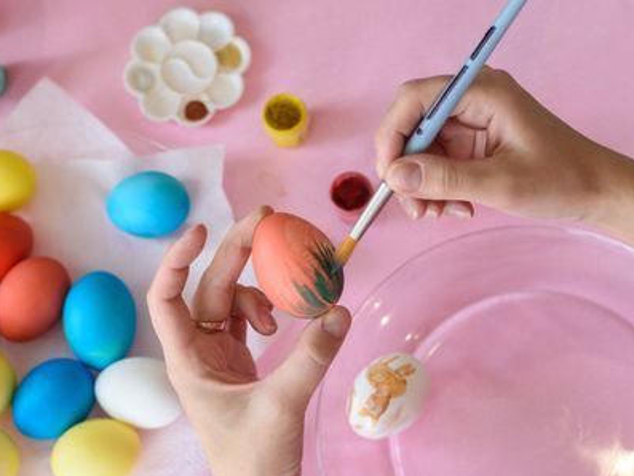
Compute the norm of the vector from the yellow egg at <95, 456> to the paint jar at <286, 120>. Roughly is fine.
25 centimeters
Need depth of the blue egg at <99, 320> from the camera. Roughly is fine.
86 centimeters
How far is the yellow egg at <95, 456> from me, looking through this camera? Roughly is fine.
84 centimeters
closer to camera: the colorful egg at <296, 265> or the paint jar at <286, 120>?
the colorful egg
